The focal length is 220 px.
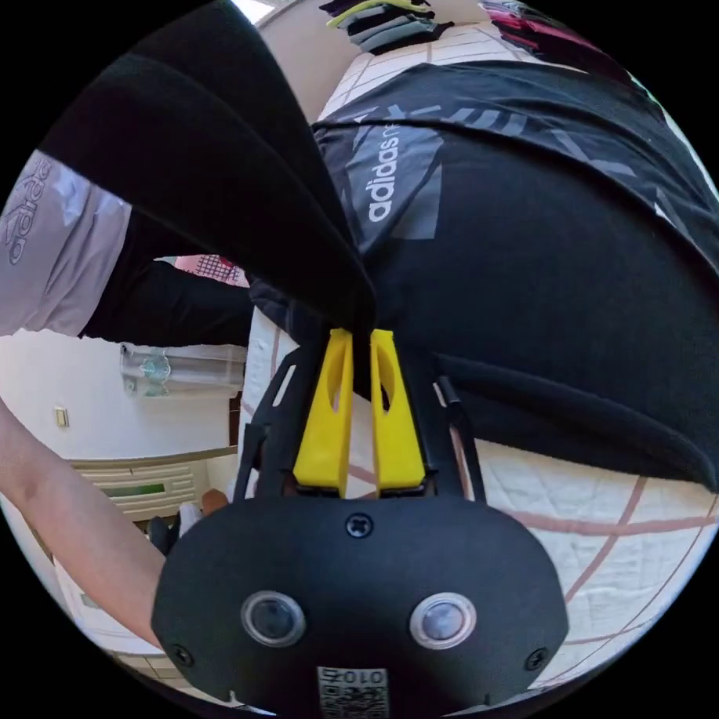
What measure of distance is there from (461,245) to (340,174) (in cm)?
20.5

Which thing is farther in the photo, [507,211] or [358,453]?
[358,453]

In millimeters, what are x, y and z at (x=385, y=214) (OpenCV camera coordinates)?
(24, -136, 179)

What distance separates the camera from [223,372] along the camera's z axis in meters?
1.197

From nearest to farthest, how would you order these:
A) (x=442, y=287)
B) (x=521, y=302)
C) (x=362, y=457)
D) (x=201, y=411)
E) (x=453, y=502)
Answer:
(x=453, y=502)
(x=521, y=302)
(x=442, y=287)
(x=362, y=457)
(x=201, y=411)

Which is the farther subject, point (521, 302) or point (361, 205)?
point (361, 205)

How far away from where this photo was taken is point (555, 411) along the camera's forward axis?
9.5 cm

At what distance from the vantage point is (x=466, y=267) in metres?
0.134

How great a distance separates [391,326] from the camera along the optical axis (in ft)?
0.527

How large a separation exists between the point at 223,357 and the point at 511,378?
1.412m

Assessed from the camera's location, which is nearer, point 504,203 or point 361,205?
point 504,203

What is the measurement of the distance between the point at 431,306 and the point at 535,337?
0.073 meters

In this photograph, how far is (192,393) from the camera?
110.7 centimetres

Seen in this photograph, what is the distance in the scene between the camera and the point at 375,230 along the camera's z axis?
7.00 inches

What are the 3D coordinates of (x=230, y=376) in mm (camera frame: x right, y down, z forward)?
(-816, 108, 1242)

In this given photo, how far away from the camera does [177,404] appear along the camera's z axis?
1.068 meters

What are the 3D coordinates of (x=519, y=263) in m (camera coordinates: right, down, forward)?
(0.107, -0.065, 0.115)

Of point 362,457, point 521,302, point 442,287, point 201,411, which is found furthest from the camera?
point 201,411

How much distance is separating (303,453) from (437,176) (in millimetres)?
224

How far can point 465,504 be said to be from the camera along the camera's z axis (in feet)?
0.155

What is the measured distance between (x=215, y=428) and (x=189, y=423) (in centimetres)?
20.1

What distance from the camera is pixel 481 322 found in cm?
12.9

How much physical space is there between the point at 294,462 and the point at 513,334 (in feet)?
0.452
